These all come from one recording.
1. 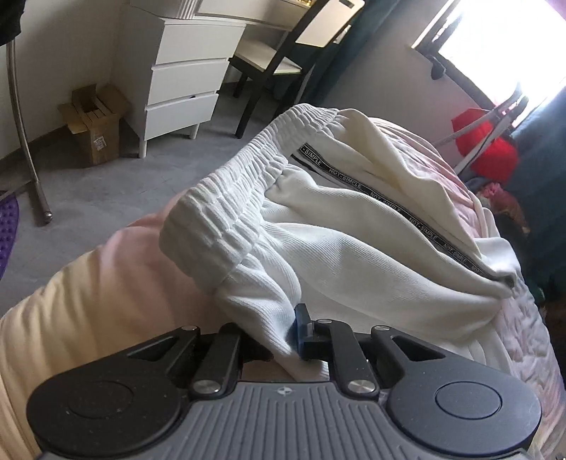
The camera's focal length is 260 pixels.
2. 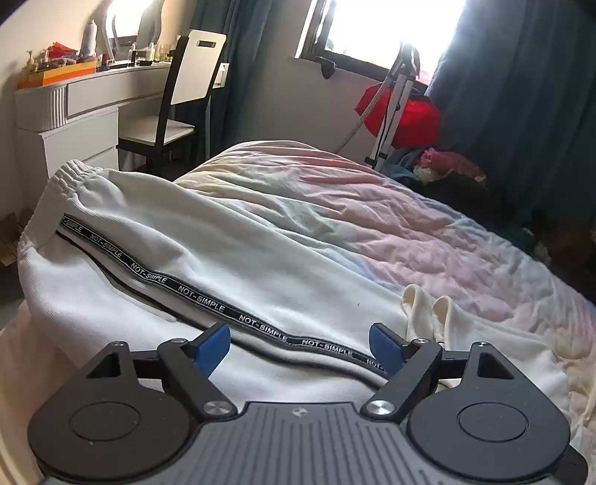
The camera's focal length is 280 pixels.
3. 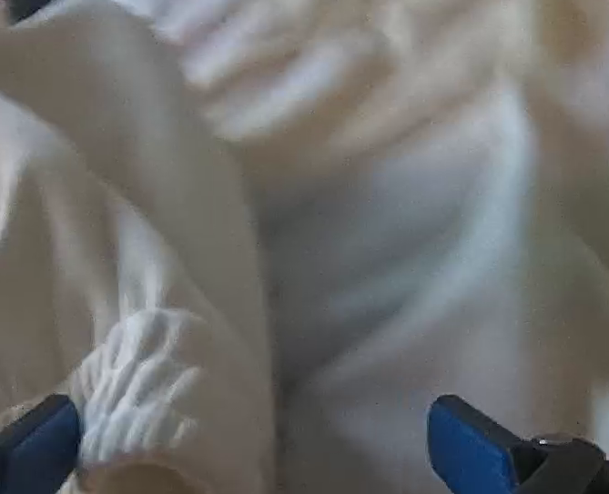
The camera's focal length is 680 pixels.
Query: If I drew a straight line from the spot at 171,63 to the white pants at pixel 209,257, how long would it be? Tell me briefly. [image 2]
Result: About 1.052 m.
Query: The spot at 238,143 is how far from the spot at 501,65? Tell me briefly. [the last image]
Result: About 0.131 m apart.
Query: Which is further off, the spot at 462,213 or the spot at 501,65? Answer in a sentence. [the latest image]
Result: The spot at 501,65 is farther.
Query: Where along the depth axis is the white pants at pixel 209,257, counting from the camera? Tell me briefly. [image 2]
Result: Somewhere near 0.265 m.
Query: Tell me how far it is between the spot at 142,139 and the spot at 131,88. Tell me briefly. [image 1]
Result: Close to 0.226 m.
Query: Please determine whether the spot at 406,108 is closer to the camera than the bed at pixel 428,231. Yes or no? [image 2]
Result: No.
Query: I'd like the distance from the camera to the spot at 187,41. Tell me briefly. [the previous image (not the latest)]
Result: Roughly 0.770 m from the viewpoint.
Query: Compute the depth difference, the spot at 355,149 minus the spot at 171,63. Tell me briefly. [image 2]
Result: Something like 0.699 m.
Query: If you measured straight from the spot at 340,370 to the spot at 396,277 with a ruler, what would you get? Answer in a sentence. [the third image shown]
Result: I get 0.039 m.
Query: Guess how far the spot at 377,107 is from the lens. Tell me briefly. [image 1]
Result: 1.483 m, roughly.
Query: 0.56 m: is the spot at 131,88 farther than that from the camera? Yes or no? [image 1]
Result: Yes.
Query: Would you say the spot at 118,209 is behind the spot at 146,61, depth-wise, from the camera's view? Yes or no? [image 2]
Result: No.
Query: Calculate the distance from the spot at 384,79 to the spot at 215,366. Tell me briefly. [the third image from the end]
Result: Roughly 1.814 m in a straight line.
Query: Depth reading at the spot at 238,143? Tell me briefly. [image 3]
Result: Around 0.327 m.
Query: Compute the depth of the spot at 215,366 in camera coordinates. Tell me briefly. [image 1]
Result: Estimated at 0.069 m.
